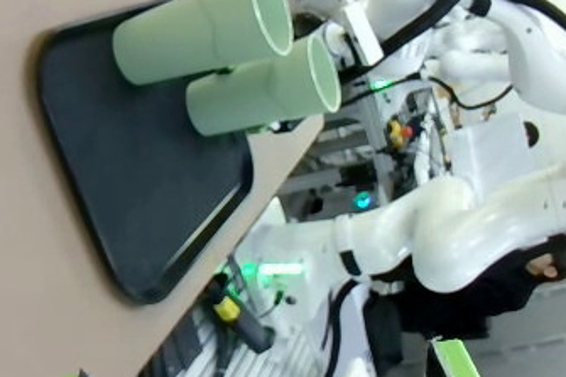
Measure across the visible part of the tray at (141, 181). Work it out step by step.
Physical span ~ 25.6 cm
Edge pixels: (96, 21), (197, 252)
Span in pixels = sqrt((197 - 96)**2 + (252 - 21)**2) = 252 px
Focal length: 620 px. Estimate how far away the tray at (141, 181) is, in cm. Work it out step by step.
Depth = focal length * physical span / span in pixels = 620 * 25.6 / 252 = 63.0 cm
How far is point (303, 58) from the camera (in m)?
0.629
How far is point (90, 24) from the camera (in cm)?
54.4
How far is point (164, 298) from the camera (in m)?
0.545
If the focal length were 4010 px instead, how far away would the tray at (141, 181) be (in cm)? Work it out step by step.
Depth = focal length * physical span / span in pixels = 4010 * 25.6 / 252 = 407.4 cm
